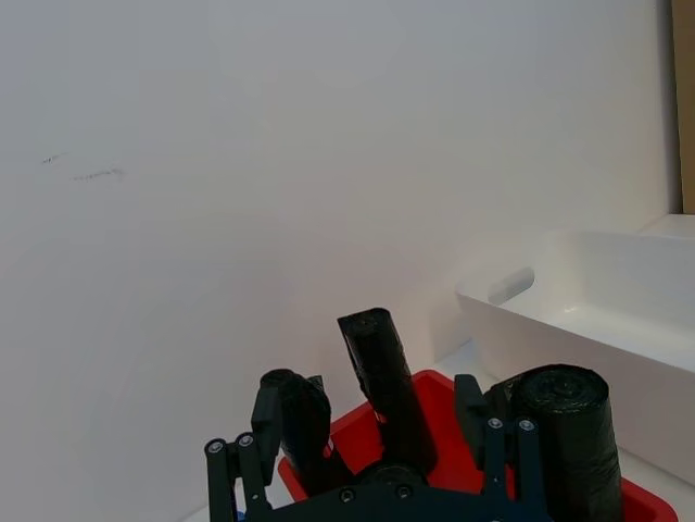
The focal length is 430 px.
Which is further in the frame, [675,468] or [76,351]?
[76,351]

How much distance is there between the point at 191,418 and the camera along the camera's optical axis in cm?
43.2

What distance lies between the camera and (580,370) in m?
0.228

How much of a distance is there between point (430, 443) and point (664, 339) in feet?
0.983

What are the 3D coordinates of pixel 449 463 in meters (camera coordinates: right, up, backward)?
(0.096, -0.199, -0.407)

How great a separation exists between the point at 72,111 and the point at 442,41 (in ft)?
1.314

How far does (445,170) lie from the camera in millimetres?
537

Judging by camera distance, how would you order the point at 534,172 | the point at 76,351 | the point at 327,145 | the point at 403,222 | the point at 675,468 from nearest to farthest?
the point at 675,468 → the point at 76,351 → the point at 327,145 → the point at 403,222 → the point at 534,172

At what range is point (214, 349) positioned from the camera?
43.4 centimetres

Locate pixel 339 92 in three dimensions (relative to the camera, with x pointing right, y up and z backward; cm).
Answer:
(-1.0, 17.5, -46.2)

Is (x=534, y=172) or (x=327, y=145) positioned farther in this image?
(x=534, y=172)

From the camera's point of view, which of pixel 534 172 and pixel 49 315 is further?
pixel 534 172

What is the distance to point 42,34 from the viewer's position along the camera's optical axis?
343 millimetres

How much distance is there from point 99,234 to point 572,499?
1.312ft

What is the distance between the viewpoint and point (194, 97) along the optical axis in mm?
399

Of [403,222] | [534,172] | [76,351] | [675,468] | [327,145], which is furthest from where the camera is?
[534,172]

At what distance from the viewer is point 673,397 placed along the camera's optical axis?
0.990 ft

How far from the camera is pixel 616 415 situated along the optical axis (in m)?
0.358

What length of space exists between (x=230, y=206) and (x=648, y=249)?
17.70 inches

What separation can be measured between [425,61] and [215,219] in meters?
0.305

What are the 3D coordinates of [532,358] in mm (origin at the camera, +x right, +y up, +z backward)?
(178, -100, -412)

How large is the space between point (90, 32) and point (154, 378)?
313 mm

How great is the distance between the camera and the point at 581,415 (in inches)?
8.09
